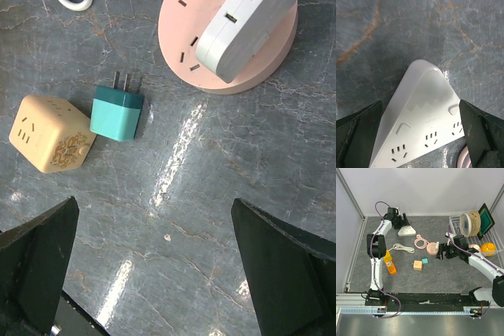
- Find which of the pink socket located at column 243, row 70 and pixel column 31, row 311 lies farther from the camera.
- The pink socket located at column 243, row 70
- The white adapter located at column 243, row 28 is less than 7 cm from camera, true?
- No
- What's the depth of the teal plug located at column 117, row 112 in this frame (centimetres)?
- About 24.6 cm
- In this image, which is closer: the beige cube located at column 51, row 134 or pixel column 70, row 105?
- The beige cube located at column 51, row 134
